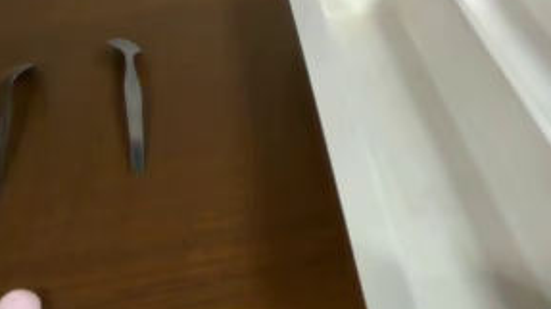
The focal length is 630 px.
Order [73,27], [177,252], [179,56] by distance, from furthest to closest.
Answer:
1. [73,27]
2. [179,56]
3. [177,252]

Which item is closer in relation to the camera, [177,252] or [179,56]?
[177,252]

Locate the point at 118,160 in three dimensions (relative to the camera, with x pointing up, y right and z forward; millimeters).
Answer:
(-3, -89, 348)

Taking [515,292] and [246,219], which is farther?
[246,219]

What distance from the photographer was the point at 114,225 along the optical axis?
31.4 cm

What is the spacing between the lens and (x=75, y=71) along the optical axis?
1.366 feet

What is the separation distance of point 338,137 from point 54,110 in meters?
0.205

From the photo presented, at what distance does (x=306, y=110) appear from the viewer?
367mm

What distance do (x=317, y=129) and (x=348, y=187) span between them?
0.362 feet

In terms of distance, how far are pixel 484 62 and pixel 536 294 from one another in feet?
0.375

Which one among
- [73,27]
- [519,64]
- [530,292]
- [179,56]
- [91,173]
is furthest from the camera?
[73,27]

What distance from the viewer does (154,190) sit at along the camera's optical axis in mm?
330

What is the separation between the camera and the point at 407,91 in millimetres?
372

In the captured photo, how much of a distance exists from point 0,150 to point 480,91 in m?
0.271

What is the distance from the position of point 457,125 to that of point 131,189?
0.587 ft

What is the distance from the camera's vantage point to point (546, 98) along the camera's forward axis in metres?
0.357

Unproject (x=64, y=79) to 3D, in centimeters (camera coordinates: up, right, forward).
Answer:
(5.1, -14.3, 41.2)

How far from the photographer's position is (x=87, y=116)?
0.380m

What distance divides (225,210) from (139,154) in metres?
0.068

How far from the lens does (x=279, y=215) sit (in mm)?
310

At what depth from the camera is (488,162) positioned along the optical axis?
1.019 feet

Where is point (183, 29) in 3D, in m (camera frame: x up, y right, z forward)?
(0.090, -0.067, 0.444)

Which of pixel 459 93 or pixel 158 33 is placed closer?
pixel 459 93
